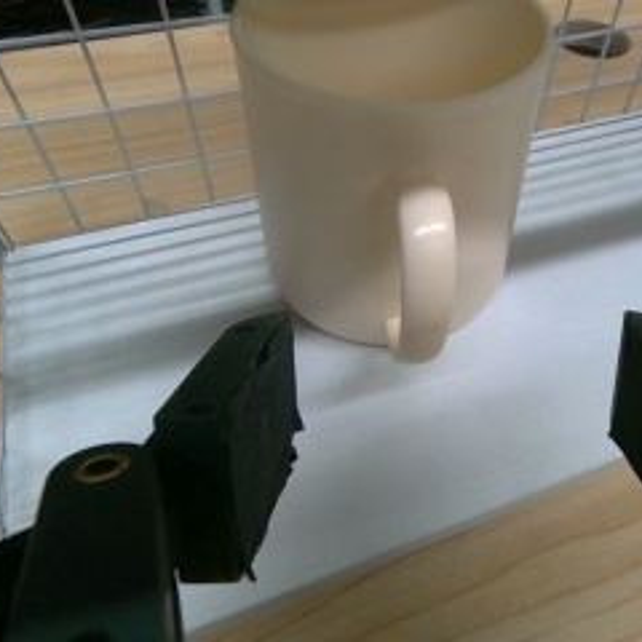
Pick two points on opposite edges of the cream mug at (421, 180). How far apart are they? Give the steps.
True size ≈ 7.1 cm
Opposite edges: (258, 180), (520, 180)
Size in the image = 520 − 258 = 262 px
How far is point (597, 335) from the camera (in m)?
0.20
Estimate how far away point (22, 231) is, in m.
0.24
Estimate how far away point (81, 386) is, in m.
0.18
